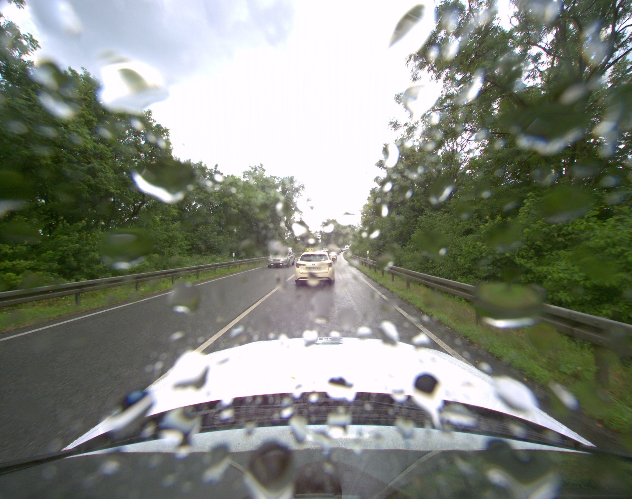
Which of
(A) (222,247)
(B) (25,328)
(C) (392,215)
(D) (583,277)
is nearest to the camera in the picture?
(D) (583,277)

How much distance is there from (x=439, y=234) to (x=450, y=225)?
58 cm

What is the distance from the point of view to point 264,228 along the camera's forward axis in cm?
3494

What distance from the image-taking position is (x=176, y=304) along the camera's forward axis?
268 inches

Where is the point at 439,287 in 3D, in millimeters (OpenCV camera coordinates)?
(2957, 971, 5850)

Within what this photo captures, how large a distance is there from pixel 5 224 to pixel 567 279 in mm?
15499

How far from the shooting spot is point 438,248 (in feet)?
33.1

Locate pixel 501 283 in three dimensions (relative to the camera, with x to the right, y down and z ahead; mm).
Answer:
(4721, 899, 6169)

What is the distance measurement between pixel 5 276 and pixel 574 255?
14770 mm

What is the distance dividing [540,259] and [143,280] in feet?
40.7

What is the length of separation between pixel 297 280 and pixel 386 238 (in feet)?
33.7

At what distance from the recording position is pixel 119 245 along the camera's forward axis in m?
11.0

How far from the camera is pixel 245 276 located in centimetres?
1355

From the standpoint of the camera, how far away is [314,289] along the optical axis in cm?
918

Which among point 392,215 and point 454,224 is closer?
point 454,224

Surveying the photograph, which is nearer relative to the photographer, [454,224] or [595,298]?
[595,298]

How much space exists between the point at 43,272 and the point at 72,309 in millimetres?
3013

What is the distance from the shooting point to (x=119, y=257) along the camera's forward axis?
10.3 m

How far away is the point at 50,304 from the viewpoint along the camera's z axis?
23.9 feet

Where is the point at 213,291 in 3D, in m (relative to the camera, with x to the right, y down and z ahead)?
(-4.01, 1.61, 8.90)

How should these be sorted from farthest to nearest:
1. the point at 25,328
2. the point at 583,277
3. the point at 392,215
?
1. the point at 392,215
2. the point at 25,328
3. the point at 583,277

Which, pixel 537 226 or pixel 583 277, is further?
pixel 537 226

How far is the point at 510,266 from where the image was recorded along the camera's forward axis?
6.17 m
